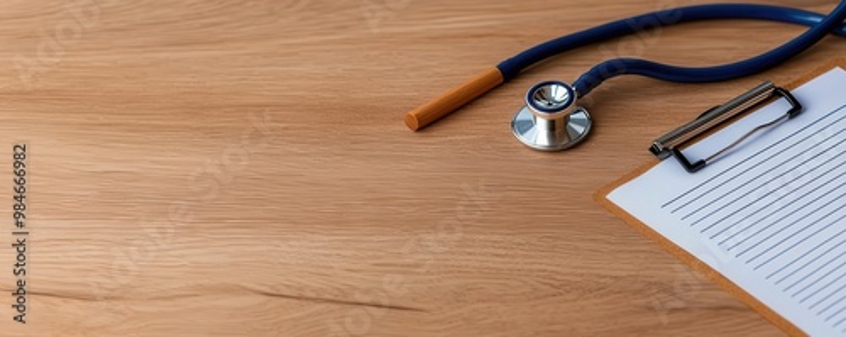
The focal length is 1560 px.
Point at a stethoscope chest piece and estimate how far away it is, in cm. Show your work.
Position in the image: (550, 117)
Endpoints: (511, 121), (589, 116)
Span in the image = sqrt((589 - 511)^2 + (121 - 116)^2) = 78 px
True span: about 4.6 cm
Depth = focal length * true span / span in the image = 1560 * 4.6 / 78 = 92.0 cm
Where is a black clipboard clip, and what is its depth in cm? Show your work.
Position in the image: (721, 117)
Endpoints: (655, 154), (791, 93)
Span in the image = sqrt((791 - 655)^2 + (154 - 93)^2) = 149 px
True span: about 8.7 cm
Depth = focal length * true span / span in the image = 1560 * 8.7 / 149 = 91.1 cm
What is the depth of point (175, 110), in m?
0.97
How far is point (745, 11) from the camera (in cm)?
99.6
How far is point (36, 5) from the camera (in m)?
1.08
